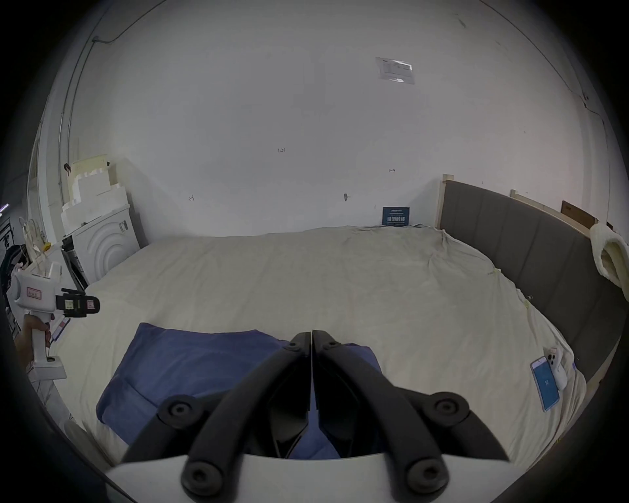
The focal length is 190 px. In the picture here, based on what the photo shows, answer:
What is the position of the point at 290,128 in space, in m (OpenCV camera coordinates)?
(-0.132, -0.660, 0.852)

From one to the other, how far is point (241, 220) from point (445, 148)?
134.9 cm

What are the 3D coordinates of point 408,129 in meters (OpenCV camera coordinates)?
(0.531, -0.695, 0.819)

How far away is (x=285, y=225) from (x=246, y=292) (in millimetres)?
613

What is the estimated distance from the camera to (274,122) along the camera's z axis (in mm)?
837

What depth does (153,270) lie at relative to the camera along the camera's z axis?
2.232ft

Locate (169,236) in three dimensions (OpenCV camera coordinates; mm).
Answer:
(-1111, -117, 1142)

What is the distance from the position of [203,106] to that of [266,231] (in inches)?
35.52

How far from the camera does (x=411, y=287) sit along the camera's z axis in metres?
0.519

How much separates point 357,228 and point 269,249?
19.34 inches

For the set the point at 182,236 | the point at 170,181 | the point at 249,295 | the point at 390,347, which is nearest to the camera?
the point at 390,347

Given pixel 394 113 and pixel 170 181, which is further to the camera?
pixel 170 181

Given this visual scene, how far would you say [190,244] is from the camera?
97.6 centimetres

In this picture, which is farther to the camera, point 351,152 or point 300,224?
point 300,224

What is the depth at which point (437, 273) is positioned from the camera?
55.8 centimetres

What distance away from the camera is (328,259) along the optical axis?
71.4cm

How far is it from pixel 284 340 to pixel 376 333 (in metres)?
0.214

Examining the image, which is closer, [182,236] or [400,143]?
[400,143]

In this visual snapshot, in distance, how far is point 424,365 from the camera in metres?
0.296

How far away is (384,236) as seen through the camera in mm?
873

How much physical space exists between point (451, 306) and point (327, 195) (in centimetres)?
82.3

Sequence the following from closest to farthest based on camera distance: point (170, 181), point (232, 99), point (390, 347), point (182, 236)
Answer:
point (390, 347) < point (232, 99) < point (170, 181) < point (182, 236)

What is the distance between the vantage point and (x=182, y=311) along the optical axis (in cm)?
46.1
